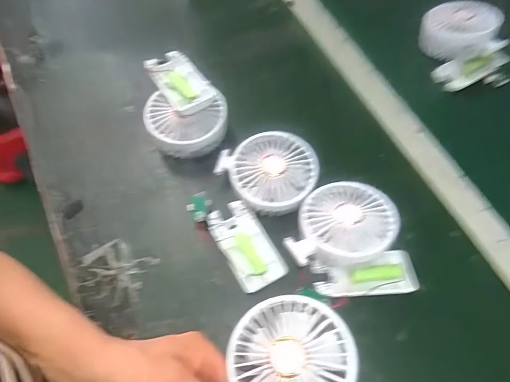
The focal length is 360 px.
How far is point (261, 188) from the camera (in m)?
0.348
